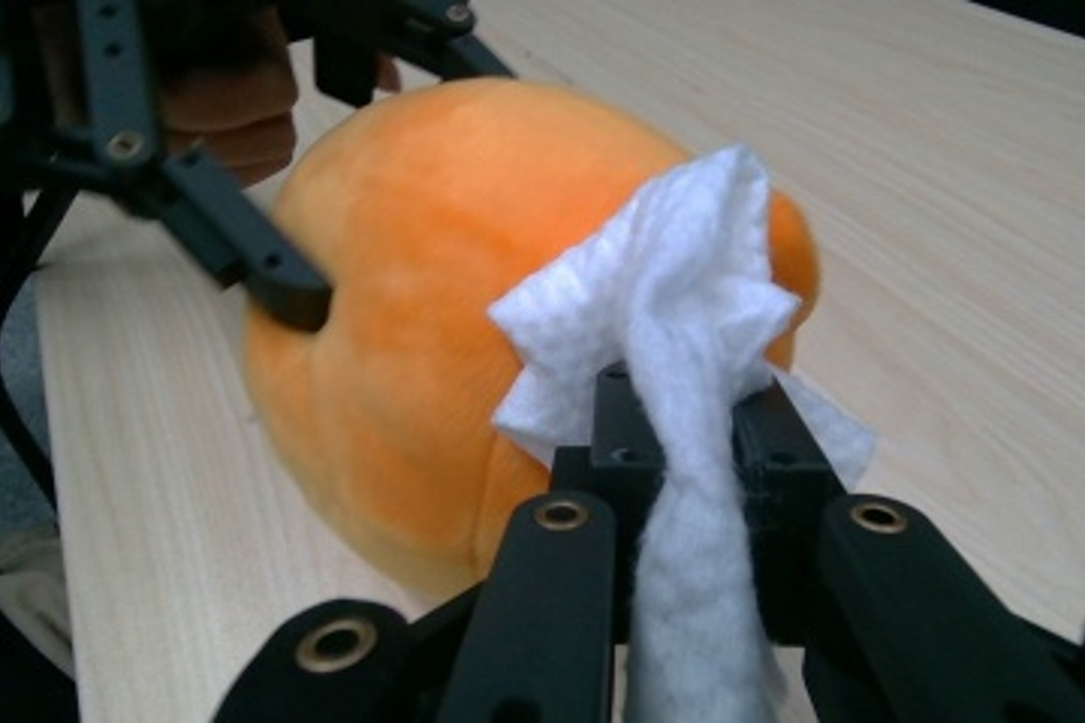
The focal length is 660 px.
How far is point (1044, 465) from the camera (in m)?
0.205
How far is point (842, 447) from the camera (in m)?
0.109
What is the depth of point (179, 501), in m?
0.203
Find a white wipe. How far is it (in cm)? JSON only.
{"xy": [676, 341], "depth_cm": 8.6}
